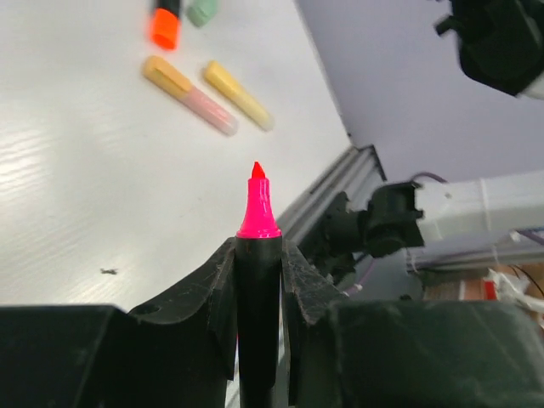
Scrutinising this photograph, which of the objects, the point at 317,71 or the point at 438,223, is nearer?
the point at 438,223

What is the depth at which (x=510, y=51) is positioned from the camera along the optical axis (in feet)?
0.702

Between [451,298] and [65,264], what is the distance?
0.762 m

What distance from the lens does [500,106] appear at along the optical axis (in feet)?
1.923

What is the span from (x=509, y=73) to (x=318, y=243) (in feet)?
1.045

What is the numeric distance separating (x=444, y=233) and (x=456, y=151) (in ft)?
1.068

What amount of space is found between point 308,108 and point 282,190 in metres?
0.183

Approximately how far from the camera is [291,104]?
51.4cm

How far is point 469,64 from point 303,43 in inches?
16.38

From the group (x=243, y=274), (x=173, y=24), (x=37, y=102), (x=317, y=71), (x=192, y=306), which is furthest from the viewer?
(x=317, y=71)

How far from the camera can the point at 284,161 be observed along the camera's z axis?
1.542 feet

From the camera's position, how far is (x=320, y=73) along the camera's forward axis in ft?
2.054

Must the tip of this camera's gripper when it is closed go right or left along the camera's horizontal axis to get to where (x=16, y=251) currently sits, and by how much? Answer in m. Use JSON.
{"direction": "left", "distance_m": 0.160}

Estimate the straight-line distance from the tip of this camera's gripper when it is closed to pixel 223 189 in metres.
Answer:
0.227

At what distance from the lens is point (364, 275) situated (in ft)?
1.962

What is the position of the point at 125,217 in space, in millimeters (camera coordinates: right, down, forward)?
(-123, 7, 273)

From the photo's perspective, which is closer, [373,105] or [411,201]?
[411,201]

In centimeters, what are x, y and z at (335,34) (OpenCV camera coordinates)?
(12.0, -34.2, 64.9)

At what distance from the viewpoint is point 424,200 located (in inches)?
16.20

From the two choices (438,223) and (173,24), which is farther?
(438,223)

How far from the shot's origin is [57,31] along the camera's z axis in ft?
0.844

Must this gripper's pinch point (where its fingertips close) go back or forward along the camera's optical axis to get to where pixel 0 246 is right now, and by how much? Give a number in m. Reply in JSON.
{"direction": "forward", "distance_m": 0.056}

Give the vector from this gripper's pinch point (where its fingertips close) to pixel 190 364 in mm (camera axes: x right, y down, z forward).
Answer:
(-7, 8, -97)

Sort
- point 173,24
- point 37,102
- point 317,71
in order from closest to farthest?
point 37,102
point 173,24
point 317,71

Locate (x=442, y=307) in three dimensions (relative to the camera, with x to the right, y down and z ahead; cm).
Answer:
(1.8, 1.0, 3.5)

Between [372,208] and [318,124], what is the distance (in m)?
0.202

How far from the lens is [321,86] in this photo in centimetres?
61.5
